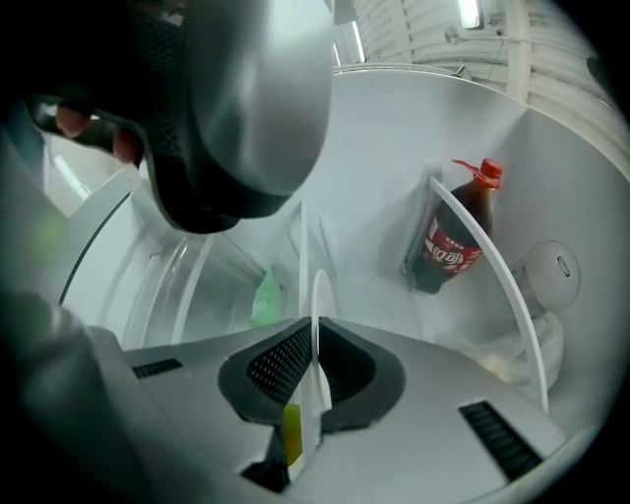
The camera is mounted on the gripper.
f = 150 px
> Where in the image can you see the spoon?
no spoon in this image
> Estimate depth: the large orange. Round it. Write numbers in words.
not found
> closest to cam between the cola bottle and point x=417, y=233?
the cola bottle
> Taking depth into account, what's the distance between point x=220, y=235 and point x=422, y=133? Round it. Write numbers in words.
thirty-six centimetres
